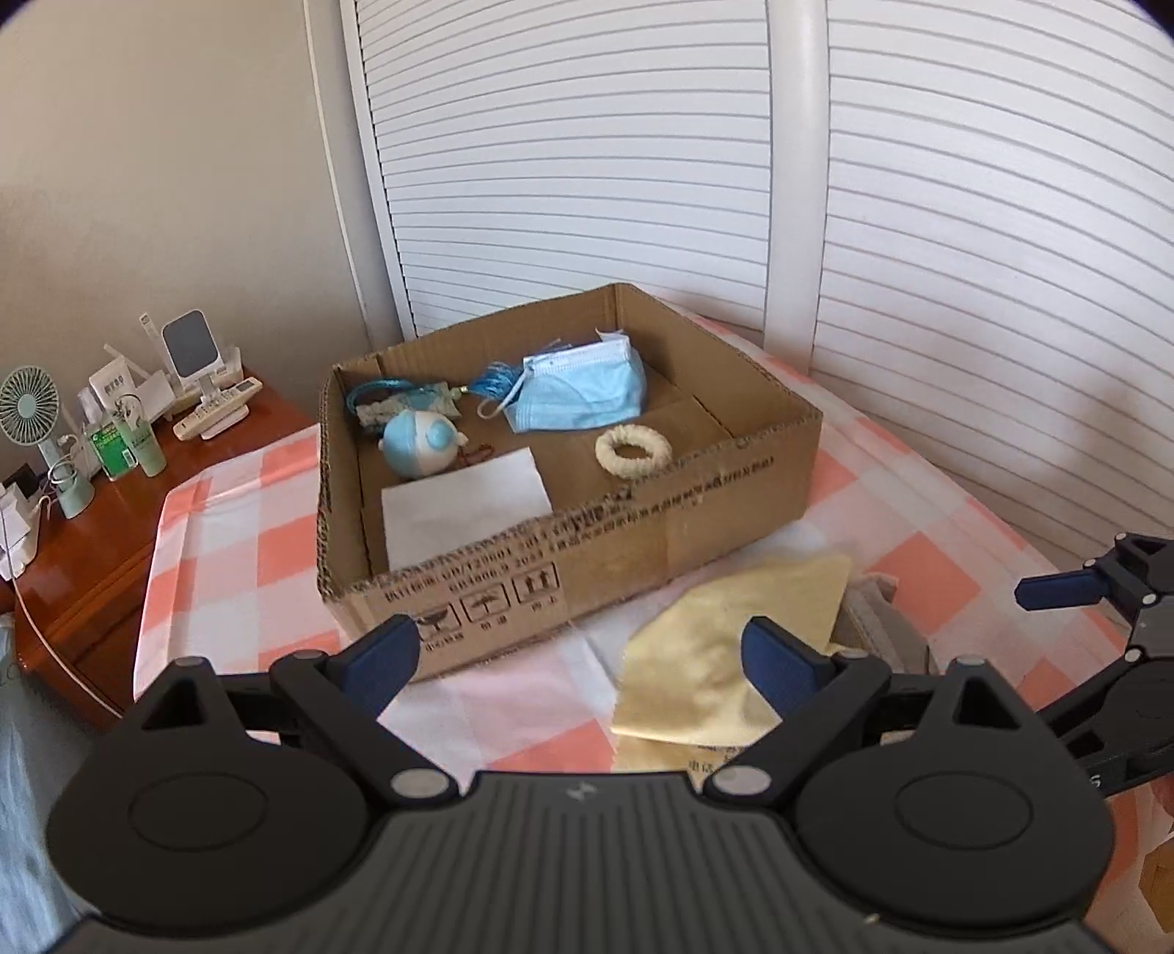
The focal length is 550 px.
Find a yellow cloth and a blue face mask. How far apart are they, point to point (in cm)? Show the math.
Yellow cloth: pixel (687, 690), depth: about 22.8 cm
Blue face mask: pixel (593, 385), depth: about 37.2 cm
Difference in the image plane: about 16.6 cm
Depth difference = 37.2 - 22.8 = 14.4 cm
Straight-line distance = sqrt(difference in the image plane^2 + depth difference^2) = sqrt(16.6^2 + 14.4^2) = 22.0 cm
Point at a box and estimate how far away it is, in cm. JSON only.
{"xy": [743, 481], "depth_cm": 26.0}
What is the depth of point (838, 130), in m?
0.328
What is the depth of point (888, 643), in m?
0.223
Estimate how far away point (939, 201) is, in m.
0.306
